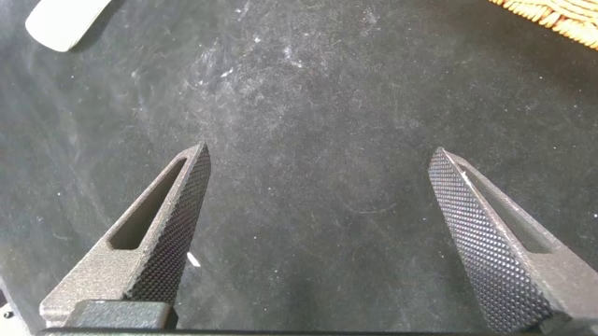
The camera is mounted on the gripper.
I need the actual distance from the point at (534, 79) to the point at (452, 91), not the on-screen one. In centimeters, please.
Roughly 4.2 cm.
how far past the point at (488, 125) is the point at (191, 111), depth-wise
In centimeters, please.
Roughly 7.8 cm.
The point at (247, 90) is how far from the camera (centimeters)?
Roughly 23.4 cm.
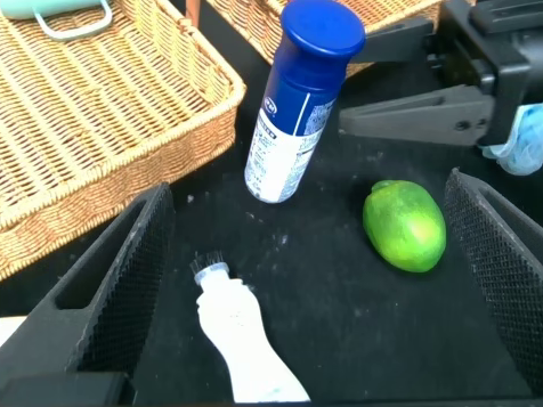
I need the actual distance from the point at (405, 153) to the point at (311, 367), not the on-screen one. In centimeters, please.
Roughly 24.5 cm.
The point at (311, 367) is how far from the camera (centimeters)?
Roughly 28.0 cm.
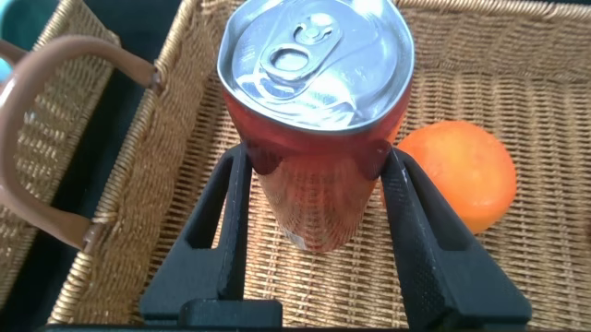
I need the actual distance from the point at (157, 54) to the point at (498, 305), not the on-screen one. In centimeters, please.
Roughly 32.4 cm.
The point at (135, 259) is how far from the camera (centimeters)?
Roughly 19.7 cm.
